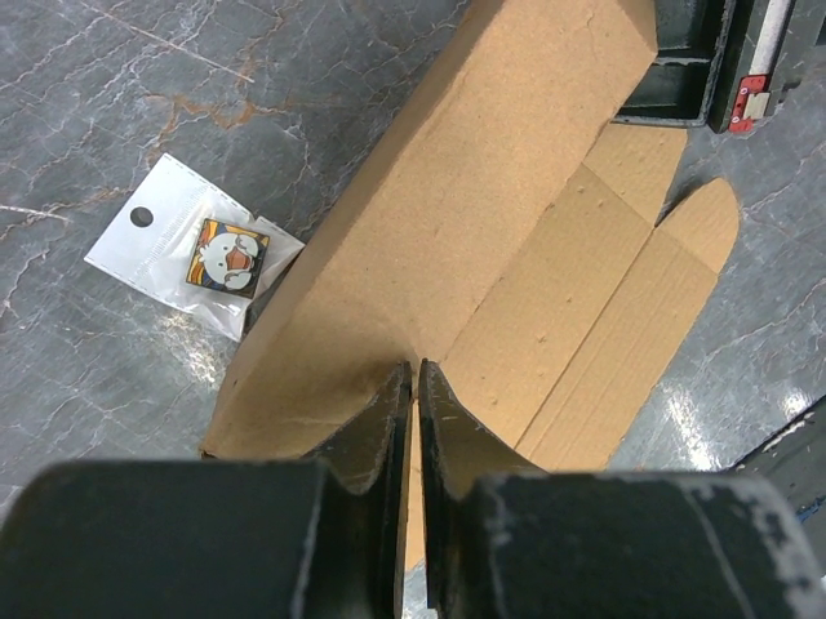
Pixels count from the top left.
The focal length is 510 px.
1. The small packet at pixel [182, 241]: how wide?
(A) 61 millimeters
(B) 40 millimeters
A
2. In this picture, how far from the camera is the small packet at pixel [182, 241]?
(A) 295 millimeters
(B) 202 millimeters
B
